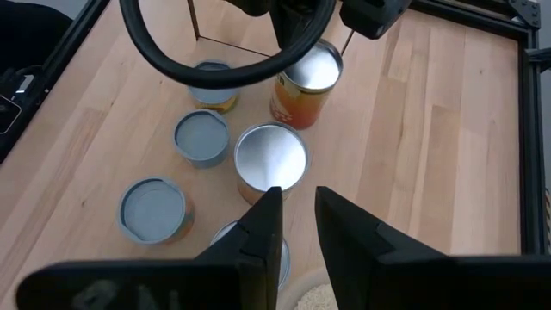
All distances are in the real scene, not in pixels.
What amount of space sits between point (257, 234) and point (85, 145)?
0.41 m

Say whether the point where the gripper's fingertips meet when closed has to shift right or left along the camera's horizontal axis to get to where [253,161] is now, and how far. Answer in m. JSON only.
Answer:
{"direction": "left", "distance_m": 0.033}

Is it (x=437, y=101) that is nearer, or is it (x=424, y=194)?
(x=424, y=194)

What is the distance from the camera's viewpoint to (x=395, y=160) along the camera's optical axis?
1.367 feet

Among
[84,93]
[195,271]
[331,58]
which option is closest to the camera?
[195,271]

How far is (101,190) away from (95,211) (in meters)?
0.03

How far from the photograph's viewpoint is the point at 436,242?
383 millimetres

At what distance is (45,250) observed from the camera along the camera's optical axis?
0.34m

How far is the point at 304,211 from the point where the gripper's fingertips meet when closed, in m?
0.28

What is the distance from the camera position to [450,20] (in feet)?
1.70

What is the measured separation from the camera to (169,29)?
0.46 m

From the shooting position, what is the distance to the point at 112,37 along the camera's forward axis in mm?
444

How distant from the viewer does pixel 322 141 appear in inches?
16.37

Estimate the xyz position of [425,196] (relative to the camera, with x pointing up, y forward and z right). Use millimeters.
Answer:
(-62, 402, 214)

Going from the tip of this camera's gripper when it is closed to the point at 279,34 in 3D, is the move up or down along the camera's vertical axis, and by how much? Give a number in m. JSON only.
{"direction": "up", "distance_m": 0.136}

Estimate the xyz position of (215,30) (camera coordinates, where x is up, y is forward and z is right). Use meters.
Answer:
(0.206, 0.464, -0.104)

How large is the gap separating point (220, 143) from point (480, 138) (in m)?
0.41

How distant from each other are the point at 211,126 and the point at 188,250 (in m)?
0.14

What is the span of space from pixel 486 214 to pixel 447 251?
3.42 inches

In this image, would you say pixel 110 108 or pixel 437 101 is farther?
pixel 437 101

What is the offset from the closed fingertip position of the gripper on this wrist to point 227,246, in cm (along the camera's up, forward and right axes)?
(-0.2, -4.8, -2.2)

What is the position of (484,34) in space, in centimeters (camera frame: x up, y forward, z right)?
(22.5, 51.7, 38.7)

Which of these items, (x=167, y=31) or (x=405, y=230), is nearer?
(x=405, y=230)

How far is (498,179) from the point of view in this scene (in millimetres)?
421

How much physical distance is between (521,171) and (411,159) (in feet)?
0.57

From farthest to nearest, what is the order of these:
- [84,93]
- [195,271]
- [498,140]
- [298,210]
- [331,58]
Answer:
[498,140] → [84,93] → [298,210] → [331,58] → [195,271]

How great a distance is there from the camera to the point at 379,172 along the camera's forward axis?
408mm
